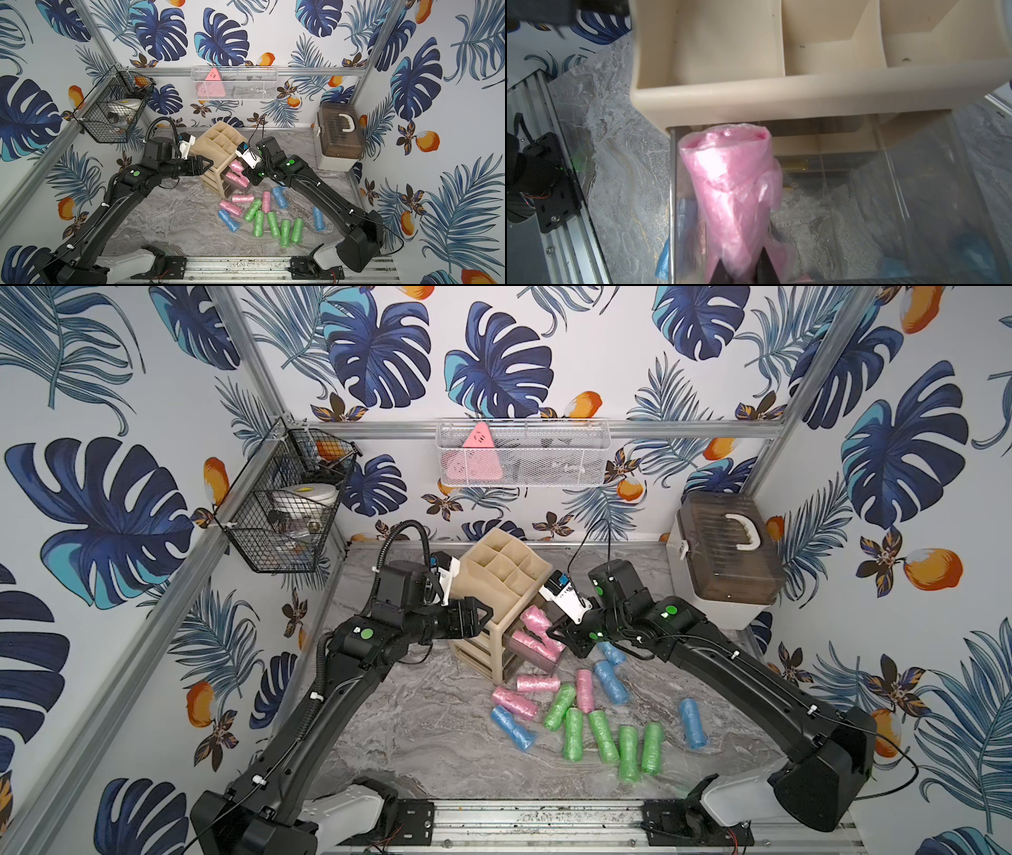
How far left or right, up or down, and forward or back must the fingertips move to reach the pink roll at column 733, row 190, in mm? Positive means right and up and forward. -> -6, 41, -2
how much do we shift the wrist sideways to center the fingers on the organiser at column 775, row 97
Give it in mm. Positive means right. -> 16
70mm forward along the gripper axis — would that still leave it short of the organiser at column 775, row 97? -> Nope.
